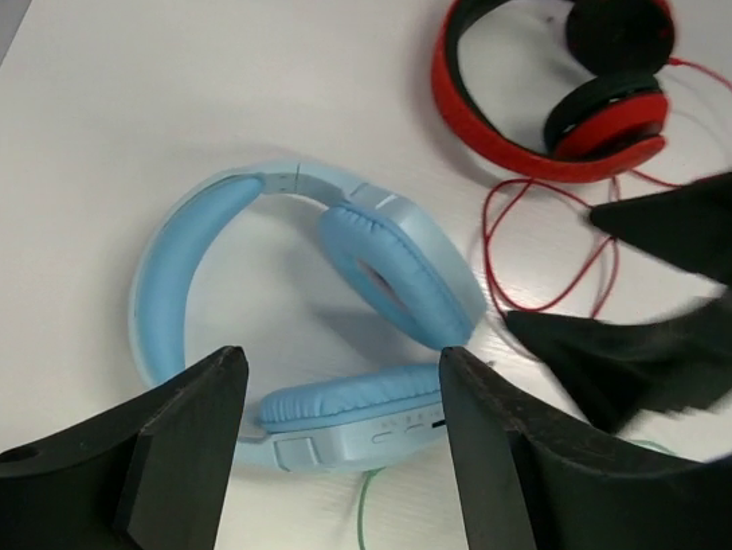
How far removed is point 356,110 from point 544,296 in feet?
0.67

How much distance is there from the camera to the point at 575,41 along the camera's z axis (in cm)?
43.9

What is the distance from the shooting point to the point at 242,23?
39.4 centimetres

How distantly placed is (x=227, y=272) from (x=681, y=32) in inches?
18.62

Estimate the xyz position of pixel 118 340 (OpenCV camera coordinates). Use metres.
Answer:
(-0.157, 0.042, 0.330)

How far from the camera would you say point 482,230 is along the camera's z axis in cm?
40.9

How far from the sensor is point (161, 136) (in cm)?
36.2

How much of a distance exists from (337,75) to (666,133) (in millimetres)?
299

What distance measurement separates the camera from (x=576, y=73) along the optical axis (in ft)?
1.51

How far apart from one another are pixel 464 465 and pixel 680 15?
1.825 feet

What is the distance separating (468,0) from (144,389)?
0.36m

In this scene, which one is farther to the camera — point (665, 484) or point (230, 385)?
point (230, 385)

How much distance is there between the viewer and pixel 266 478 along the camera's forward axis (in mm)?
335

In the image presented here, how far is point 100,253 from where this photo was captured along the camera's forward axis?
0.34 metres

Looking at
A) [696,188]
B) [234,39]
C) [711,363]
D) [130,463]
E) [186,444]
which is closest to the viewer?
[130,463]

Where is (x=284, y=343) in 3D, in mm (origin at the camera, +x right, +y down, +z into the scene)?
(-56, 47, 355)

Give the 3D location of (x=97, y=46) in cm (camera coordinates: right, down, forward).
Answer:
(-18.5, -15.7, 36.4)

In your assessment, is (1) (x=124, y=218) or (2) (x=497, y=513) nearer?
(2) (x=497, y=513)

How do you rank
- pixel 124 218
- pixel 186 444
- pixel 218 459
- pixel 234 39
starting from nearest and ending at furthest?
1. pixel 186 444
2. pixel 218 459
3. pixel 124 218
4. pixel 234 39

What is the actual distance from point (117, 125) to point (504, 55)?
1.008ft

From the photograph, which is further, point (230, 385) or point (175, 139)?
point (175, 139)

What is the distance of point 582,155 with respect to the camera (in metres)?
0.39

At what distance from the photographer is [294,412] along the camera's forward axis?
0.892ft
